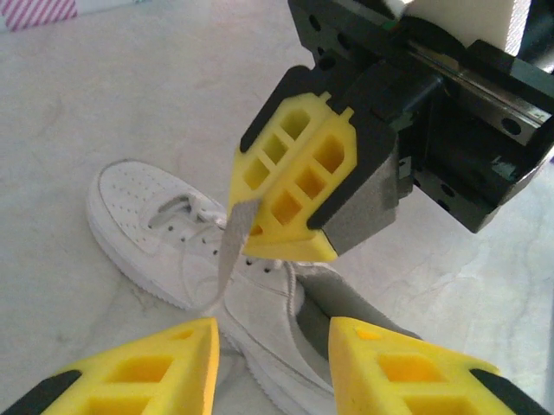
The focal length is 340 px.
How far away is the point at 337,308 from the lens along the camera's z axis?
0.764 ft

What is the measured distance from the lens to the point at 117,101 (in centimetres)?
38.5

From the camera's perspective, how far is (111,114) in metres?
0.372

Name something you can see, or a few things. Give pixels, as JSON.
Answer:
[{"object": "thin white lace", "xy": [232, 246]}]

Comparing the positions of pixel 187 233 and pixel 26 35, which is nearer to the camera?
pixel 187 233

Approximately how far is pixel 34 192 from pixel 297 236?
0.942 feet

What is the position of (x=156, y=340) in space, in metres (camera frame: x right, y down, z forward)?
(-0.026, 0.030, 0.076)

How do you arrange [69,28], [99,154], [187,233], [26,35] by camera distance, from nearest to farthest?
[187,233]
[99,154]
[26,35]
[69,28]

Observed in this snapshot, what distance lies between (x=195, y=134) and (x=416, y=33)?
316 millimetres

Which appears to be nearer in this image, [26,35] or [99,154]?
[99,154]

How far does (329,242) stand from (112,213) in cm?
19.6

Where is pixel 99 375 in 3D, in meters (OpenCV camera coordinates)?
(-0.032, 0.031, 0.063)

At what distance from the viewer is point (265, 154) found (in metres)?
0.125

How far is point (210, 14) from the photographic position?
1.799 feet

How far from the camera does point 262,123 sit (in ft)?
0.417

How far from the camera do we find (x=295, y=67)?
124mm

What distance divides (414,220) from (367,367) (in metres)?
0.394

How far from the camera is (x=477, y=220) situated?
0.127 m
